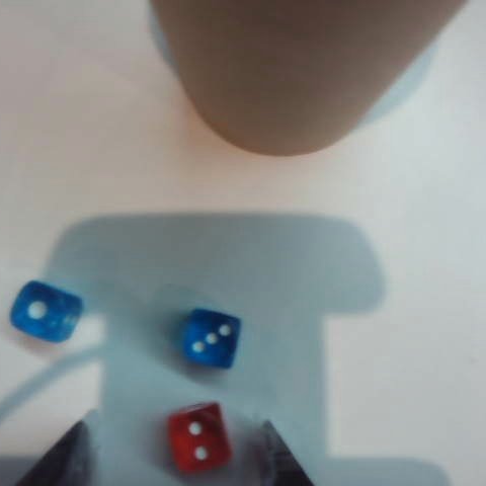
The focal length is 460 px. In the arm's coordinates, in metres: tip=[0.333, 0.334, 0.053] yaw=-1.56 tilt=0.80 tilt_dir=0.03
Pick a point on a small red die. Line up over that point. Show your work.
Small red die: pixel (198, 440)
Going straight down, the gripper lands at: (178, 416)
Offset right in the image ≈ 0.005 m
Offset up in the image ≈ -0.005 m
Image right, in the arm's axes = (cos(yaw), sin(yaw)) = (cos(-1.56), sin(-1.56)) = (0.011, -1.000)
Image up, in the arm's axes = (-sin(yaw), cos(yaw)) = (1.000, 0.011)
Move = offset right * image right + offset up * image up = 0.005 * (0.011, -1.000) + (-0.005) * (1.000, 0.011) = (-0.005, -0.005) m
Target = tip + move = (0.333, 0.334) + (-0.005, -0.005) = (0.328, 0.329) m
Distance to move = sqrt((-0.005)^2 + (-0.005)^2) = 0.007 m
Lined up already (within 0.02 m)? 0.007 < 0.02, so yes
